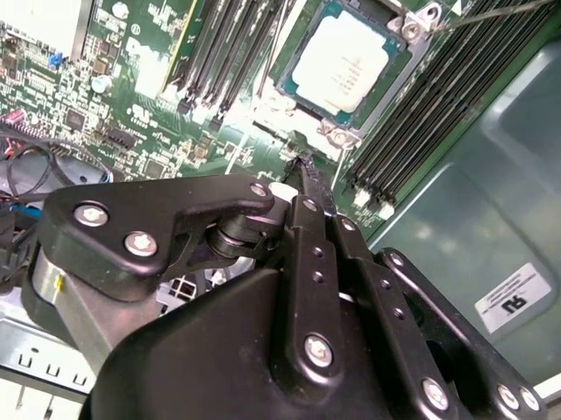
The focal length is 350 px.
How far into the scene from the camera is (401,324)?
3.30 inches

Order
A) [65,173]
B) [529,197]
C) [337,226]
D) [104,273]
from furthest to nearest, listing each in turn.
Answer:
1. [65,173]
2. [529,197]
3. [337,226]
4. [104,273]

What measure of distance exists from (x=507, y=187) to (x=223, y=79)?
0.540 ft

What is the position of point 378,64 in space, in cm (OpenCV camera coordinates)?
(5.5, -8.0, 19.3)

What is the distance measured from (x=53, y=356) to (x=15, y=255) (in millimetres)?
83

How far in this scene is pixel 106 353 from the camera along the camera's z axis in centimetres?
6.3

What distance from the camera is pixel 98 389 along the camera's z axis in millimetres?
53

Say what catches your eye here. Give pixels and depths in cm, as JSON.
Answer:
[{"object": "cpu", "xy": [349, 60], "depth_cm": 19.2}]

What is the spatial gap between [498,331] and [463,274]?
3.5cm

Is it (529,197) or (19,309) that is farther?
(19,309)

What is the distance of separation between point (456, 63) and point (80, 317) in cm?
21.5

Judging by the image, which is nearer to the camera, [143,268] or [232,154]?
[143,268]

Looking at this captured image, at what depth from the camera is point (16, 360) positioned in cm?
23.6

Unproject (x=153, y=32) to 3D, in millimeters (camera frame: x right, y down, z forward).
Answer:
(-72, -100, 197)

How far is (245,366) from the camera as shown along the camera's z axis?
2.47 inches

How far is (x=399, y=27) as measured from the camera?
187mm

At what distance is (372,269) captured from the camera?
0.339 feet

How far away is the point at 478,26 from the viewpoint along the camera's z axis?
0.18m
